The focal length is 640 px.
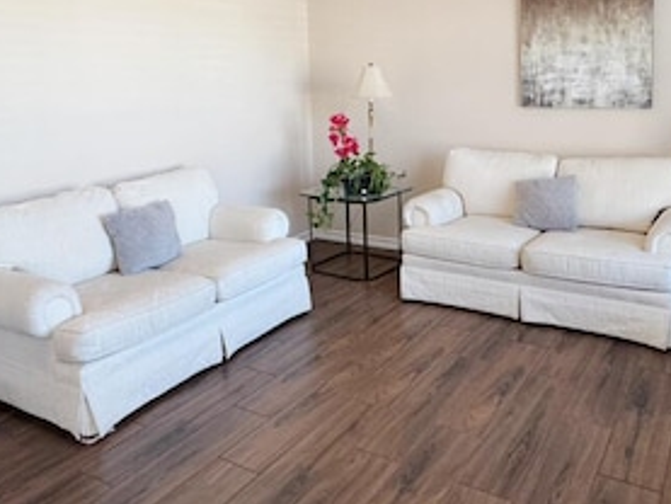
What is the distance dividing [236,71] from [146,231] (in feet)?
5.35

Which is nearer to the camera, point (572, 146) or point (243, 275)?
point (243, 275)

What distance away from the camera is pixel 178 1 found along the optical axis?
388 cm

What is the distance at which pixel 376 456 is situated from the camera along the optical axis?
251 cm

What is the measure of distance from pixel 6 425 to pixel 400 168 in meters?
3.05

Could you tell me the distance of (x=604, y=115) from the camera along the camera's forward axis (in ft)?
12.9

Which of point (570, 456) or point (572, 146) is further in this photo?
point (572, 146)

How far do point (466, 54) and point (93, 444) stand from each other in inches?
130

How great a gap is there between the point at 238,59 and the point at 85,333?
2.51 meters

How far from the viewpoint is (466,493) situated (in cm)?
230

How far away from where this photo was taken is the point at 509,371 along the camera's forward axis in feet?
10.1

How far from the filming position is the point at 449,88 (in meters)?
4.48

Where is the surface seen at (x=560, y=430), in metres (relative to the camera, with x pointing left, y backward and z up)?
(-0.88, -2.62, -0.66)

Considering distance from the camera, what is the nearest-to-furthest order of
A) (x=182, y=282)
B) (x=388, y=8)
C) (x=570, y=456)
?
(x=570, y=456) → (x=182, y=282) → (x=388, y=8)

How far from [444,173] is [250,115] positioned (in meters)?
1.47

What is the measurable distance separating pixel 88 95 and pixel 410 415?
7.89ft

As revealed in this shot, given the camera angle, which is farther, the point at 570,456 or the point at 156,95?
the point at 156,95

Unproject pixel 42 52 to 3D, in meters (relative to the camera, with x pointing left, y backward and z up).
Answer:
(1.53, -3.24, 1.06)

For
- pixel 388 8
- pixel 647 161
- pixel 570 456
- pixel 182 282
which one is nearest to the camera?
pixel 570 456

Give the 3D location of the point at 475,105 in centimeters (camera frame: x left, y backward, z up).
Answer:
(-101, -440, 107)

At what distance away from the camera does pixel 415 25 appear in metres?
4.48

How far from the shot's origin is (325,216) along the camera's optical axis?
4653 mm

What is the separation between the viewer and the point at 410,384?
3020 millimetres
